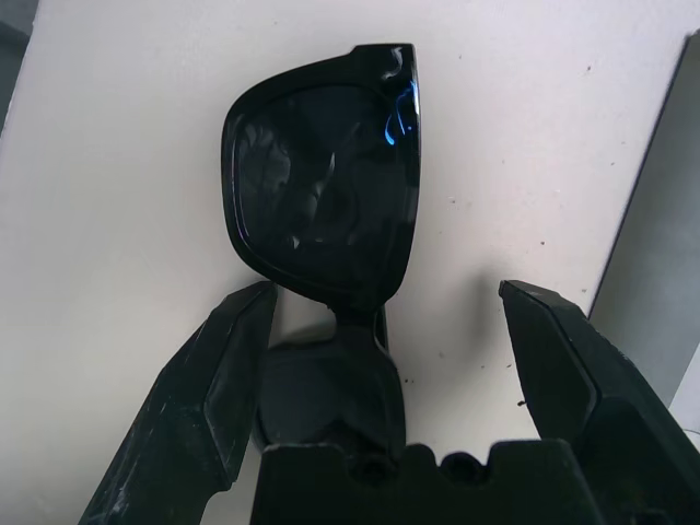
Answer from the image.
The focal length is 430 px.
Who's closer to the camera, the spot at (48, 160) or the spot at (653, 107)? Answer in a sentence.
The nearer one is the spot at (48, 160).
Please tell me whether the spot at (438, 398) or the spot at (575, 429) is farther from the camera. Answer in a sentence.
The spot at (438, 398) is more distant.
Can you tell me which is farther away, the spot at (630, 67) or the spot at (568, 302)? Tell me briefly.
Probably the spot at (630, 67).
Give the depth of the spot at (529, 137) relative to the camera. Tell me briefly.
About 13.5 cm from the camera.
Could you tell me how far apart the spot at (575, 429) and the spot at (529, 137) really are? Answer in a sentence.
My estimate is 9.0 cm.
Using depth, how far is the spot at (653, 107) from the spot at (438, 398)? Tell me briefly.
Looks like 12.4 cm.
